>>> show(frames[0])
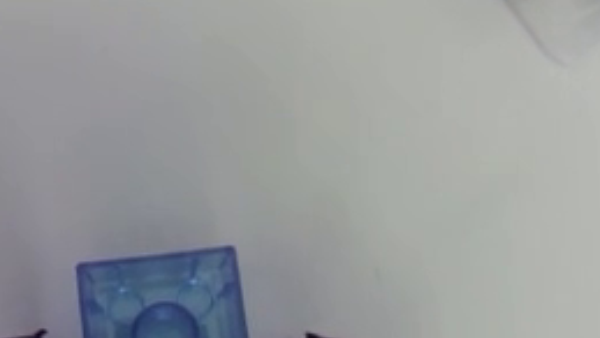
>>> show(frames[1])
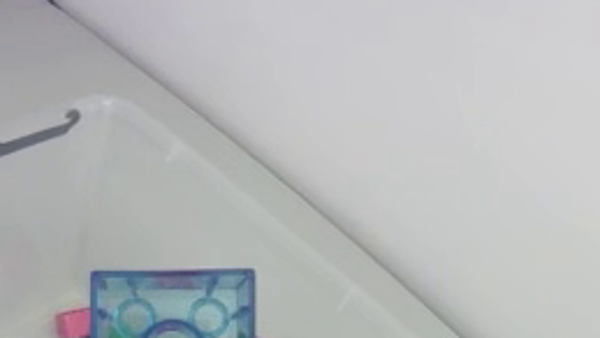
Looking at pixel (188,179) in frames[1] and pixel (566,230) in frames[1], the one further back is pixel (566,230) in frames[1].
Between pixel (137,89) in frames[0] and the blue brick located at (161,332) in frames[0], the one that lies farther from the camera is pixel (137,89) in frames[0].
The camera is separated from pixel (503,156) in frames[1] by 50.0 cm.
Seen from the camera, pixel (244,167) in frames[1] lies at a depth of 64.5 cm.
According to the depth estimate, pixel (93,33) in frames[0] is 13.8 cm from the camera.
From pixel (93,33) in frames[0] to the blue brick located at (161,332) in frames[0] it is 8.8 cm.
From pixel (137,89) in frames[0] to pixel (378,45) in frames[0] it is 7.4 cm.
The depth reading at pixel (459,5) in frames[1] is 48.0 cm.
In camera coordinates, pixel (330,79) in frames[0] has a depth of 15.0 cm.
